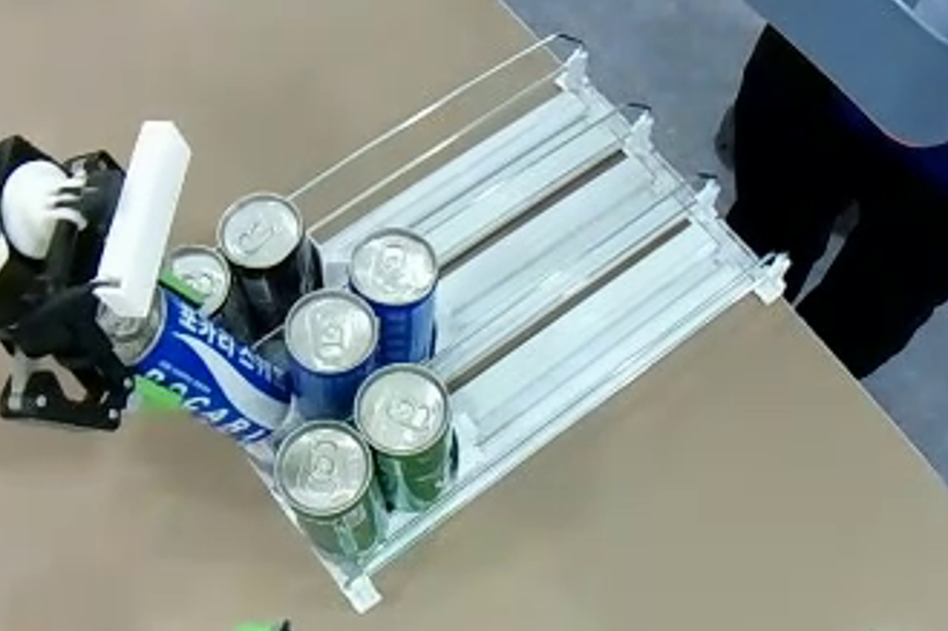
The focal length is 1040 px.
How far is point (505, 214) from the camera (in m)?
0.751
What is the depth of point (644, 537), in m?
0.674
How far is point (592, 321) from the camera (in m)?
0.723
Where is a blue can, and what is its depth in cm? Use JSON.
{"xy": [177, 347], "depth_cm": 50.4}
